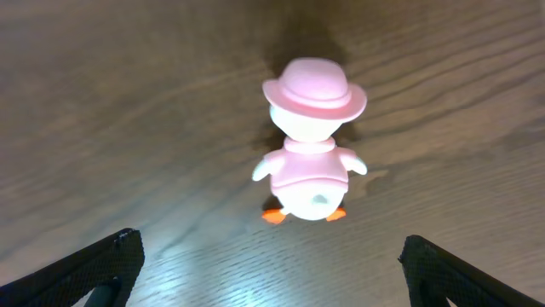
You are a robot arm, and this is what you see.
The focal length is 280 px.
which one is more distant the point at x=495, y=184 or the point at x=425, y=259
The point at x=495, y=184
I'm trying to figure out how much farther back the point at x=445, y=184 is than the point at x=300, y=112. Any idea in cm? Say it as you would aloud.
Eight centimetres
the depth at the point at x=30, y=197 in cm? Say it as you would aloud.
Twenty centimetres
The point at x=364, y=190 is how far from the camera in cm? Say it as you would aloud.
Twenty-three centimetres
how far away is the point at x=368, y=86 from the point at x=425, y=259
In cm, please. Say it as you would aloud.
Sixteen centimetres
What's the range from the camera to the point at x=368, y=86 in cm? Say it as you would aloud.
Twenty-one centimetres
